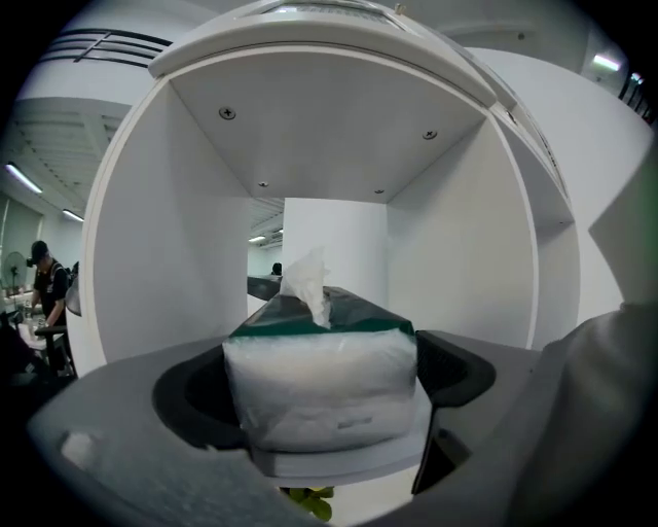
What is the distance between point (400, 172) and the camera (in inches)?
7.06

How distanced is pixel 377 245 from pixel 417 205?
2.300 feet

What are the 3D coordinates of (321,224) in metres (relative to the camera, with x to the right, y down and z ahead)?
(-0.070, -0.269, 1.133)

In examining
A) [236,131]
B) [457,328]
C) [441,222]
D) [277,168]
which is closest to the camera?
[236,131]

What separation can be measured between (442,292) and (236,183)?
29.8cm

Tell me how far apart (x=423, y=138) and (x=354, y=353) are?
18.9 cm

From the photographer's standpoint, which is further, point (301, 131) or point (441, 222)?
point (441, 222)

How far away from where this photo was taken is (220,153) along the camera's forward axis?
129mm

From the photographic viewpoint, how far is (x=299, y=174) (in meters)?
0.191

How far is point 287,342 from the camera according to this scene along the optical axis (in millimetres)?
65

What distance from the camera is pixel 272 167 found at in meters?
0.171

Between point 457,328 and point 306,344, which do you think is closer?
point 306,344

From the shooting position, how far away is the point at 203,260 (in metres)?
0.126

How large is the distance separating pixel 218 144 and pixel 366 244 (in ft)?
2.859

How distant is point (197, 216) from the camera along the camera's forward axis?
0.377 ft

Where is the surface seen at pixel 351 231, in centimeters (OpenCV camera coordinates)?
(13.1, -19.3, 98.1)

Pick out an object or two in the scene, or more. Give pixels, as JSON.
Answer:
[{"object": "shelf", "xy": [344, 462]}, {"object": "white tissue", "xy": [309, 283]}]

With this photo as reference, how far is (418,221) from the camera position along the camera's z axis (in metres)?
0.195
